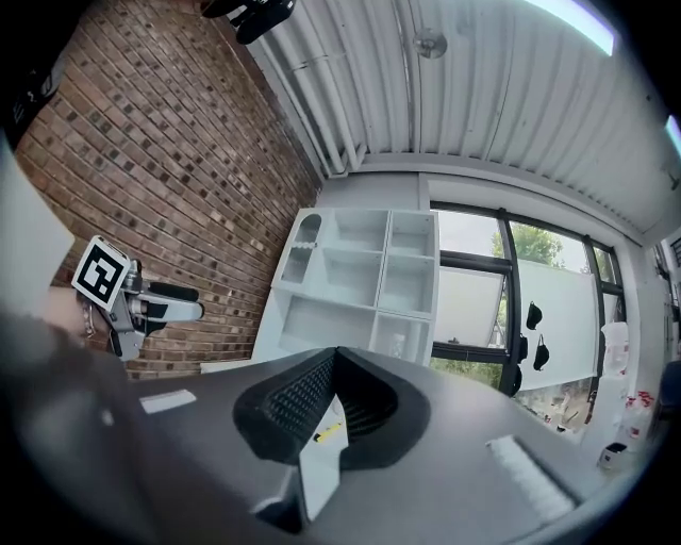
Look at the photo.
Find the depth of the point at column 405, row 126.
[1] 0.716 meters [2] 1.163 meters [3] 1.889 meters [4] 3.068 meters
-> 2
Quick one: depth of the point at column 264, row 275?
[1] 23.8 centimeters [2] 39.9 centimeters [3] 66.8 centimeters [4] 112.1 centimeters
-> 4
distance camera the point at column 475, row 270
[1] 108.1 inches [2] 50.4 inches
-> 2
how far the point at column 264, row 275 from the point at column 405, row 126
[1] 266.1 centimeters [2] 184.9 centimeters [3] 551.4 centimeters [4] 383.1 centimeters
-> 2
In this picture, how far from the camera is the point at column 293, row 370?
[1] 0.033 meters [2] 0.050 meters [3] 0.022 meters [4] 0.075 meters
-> 4
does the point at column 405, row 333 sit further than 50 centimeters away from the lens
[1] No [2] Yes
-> 2
